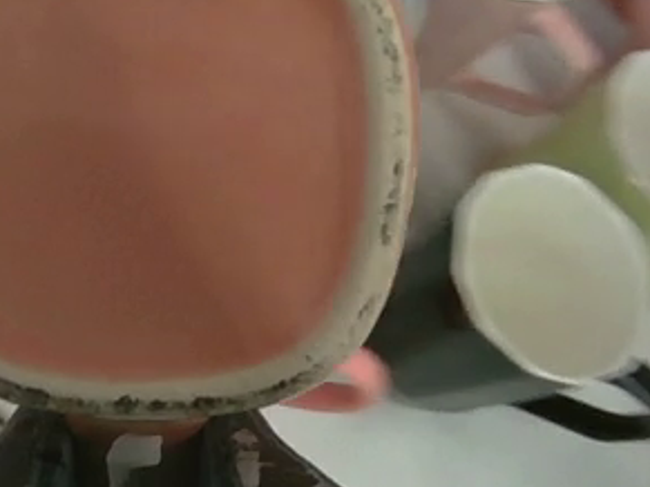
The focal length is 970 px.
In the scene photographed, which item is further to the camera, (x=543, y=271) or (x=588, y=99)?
(x=588, y=99)

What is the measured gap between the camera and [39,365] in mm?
94

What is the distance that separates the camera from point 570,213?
0.386 meters

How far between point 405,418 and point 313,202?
0.367 m

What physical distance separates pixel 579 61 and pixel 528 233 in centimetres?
9.8

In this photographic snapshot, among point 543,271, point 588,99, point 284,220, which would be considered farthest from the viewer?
point 588,99

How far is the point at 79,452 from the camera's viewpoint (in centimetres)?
10.7

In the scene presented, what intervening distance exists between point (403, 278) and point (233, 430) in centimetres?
28.6

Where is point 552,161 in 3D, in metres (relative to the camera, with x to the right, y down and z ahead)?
(0.095, -0.035, 0.437)

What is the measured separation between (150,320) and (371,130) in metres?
0.028

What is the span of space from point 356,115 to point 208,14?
1.7 centimetres

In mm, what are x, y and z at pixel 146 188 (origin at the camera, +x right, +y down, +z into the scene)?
(-17, -5, 91)

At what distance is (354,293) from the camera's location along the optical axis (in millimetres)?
98

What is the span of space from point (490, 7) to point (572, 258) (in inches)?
4.25

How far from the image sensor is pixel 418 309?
37.7cm

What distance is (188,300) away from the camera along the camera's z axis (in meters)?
0.095

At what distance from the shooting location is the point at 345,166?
0.094 metres

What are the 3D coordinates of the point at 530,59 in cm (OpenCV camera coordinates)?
(9.8, -9.1, 50.3)

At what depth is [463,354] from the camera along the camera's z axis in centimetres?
36.7

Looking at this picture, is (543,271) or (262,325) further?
(543,271)

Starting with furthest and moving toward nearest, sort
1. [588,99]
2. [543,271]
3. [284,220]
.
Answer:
[588,99] > [543,271] > [284,220]

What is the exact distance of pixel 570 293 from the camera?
0.378 m

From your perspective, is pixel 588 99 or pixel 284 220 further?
pixel 588 99
